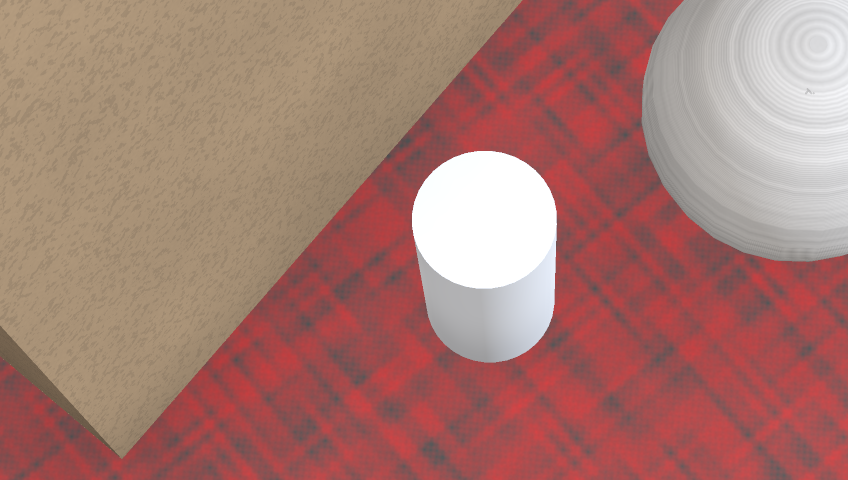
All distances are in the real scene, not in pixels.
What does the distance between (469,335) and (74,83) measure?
0.531ft

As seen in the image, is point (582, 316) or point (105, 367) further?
point (582, 316)

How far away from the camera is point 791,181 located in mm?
463

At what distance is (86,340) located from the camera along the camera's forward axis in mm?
440

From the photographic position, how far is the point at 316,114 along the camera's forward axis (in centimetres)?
46.8

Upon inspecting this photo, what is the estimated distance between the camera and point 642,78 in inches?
21.08

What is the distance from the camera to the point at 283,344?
20.45 inches

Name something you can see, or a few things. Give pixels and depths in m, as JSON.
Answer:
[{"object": "cylinder", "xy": [486, 254], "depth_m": 0.457}]

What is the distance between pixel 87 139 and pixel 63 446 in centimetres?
15.8

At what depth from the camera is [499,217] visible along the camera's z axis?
0.459 m

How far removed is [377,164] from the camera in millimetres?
531

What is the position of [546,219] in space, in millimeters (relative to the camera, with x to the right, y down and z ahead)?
(26, -4, 459)

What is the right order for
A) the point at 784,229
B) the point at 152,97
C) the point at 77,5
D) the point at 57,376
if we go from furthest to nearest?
the point at 784,229
the point at 57,376
the point at 152,97
the point at 77,5

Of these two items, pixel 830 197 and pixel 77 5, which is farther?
pixel 830 197

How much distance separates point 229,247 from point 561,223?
91 millimetres

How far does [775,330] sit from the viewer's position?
1.688 feet

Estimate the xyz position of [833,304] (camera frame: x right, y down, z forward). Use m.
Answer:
(0.099, 0.016, 0.516)

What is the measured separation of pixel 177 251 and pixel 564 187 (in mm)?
117
